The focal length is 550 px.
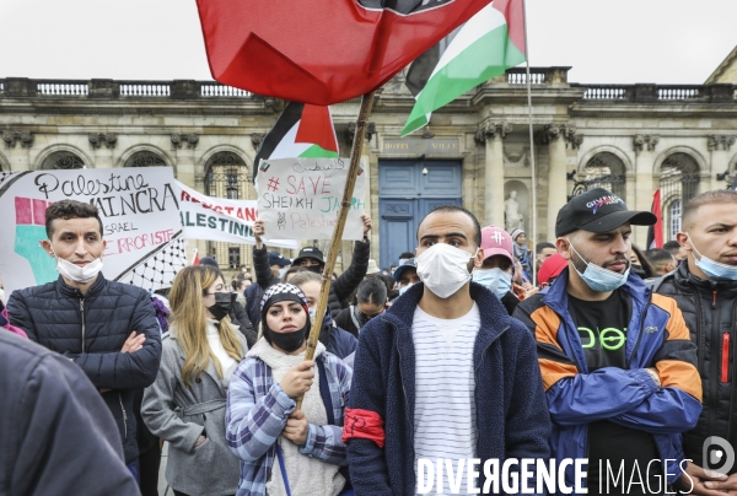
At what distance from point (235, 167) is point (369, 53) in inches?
1047

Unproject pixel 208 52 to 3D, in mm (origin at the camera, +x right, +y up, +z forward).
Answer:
(-655, 800, 2234)

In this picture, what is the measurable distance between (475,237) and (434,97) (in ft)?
7.05

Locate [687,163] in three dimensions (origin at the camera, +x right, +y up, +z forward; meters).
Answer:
(14.16, 3.74, 24.30)

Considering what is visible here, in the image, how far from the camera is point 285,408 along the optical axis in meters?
2.48

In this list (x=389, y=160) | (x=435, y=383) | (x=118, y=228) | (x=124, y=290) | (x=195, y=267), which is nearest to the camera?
(x=435, y=383)

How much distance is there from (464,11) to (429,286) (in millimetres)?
1273

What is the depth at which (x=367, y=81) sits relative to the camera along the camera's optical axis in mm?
2422

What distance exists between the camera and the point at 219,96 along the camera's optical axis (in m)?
22.5

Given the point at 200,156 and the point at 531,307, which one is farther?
the point at 200,156

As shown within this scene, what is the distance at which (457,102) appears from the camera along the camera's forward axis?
21750mm

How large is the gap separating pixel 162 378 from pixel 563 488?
2385 millimetres

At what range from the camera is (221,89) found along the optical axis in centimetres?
2316

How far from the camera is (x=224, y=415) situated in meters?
3.43

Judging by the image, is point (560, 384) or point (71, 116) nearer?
point (560, 384)

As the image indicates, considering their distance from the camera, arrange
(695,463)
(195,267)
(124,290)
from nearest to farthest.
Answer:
(695,463)
(124,290)
(195,267)

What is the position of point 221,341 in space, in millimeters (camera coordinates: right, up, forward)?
(-1009, -646, 3762)

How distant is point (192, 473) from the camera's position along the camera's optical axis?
3303 millimetres

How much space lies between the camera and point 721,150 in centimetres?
2352

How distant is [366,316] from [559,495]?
107 inches

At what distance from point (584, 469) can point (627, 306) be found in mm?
776

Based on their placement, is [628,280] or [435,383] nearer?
[435,383]

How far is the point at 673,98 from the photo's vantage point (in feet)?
79.3
